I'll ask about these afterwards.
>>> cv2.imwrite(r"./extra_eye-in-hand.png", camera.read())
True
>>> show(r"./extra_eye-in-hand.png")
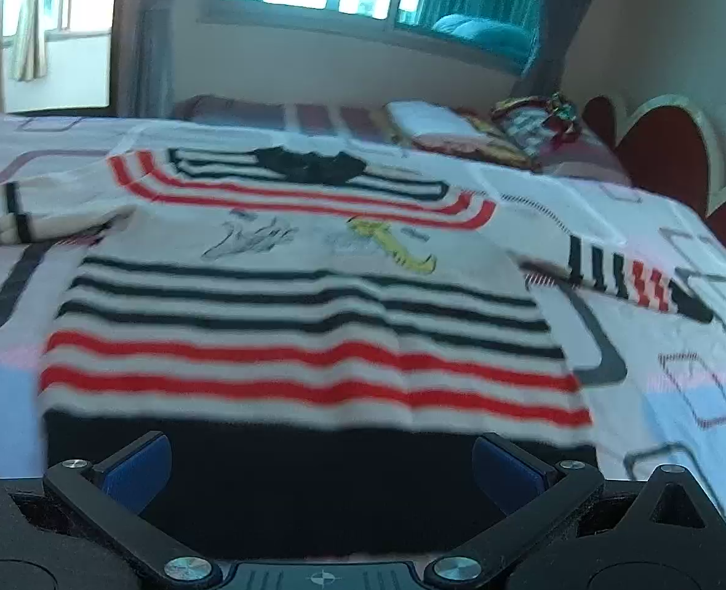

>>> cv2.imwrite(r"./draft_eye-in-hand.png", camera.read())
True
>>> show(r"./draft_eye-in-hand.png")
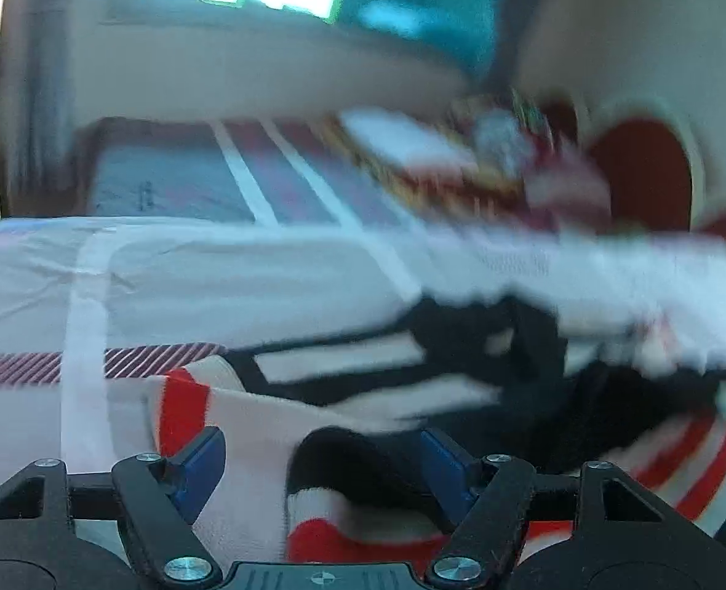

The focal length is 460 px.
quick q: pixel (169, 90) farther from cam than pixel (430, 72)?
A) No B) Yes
A
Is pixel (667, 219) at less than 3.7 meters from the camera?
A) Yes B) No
A
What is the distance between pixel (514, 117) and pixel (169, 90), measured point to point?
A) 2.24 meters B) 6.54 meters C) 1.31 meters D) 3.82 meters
C
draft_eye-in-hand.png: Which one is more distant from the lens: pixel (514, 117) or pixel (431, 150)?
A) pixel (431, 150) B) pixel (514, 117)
B
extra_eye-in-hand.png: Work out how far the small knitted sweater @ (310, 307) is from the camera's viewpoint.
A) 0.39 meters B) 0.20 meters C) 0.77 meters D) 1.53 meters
A
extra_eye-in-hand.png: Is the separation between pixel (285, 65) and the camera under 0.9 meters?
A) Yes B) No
B
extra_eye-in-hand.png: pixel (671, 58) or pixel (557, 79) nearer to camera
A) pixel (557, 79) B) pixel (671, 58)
B
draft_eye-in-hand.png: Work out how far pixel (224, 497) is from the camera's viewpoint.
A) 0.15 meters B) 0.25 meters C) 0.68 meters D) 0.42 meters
A
